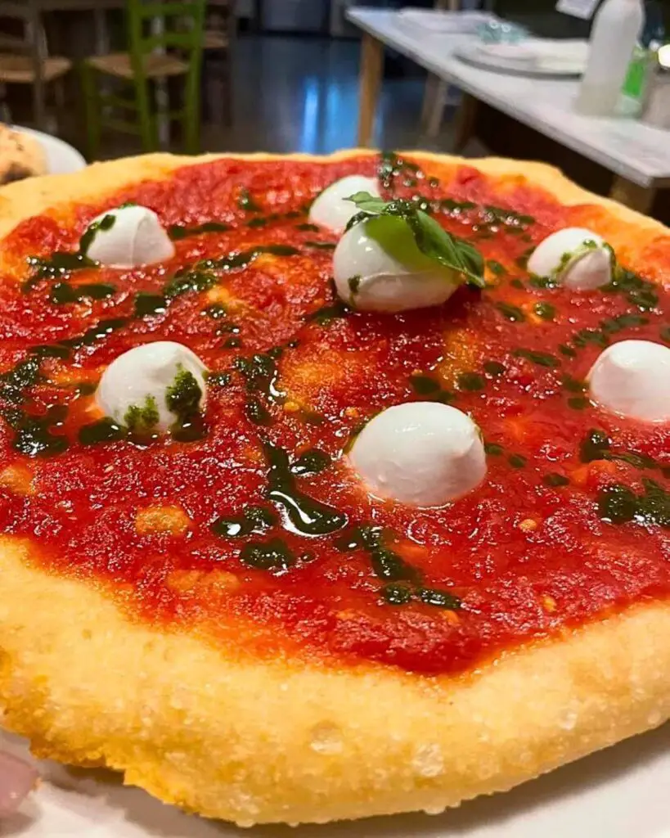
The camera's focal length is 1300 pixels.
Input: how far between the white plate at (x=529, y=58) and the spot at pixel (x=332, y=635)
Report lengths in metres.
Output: 1.83 metres
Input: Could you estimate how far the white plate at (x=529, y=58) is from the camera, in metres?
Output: 2.75 metres
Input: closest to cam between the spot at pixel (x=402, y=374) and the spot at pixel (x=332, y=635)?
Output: the spot at pixel (x=332, y=635)
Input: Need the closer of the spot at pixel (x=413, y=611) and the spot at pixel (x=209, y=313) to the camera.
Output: the spot at pixel (x=413, y=611)
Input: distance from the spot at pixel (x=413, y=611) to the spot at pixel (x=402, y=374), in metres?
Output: 0.33 metres
